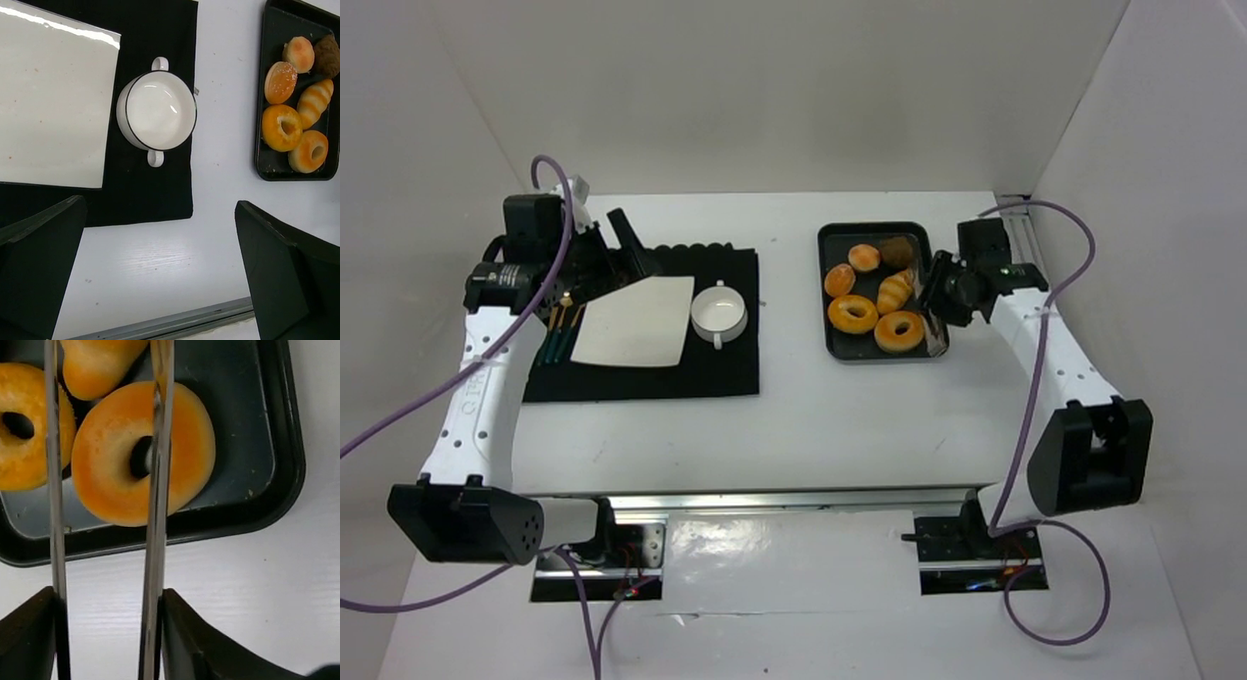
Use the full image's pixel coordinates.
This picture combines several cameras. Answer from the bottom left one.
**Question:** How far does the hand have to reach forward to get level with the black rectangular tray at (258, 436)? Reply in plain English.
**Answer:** The black rectangular tray at (258, 436): 0.129m.

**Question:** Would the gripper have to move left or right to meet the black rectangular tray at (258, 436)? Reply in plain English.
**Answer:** Easy: right.

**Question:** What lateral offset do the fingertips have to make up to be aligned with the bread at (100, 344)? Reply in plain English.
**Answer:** Just about 0.009m left.

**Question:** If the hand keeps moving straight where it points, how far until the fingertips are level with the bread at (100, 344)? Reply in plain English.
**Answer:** 0.157m along the approach axis.

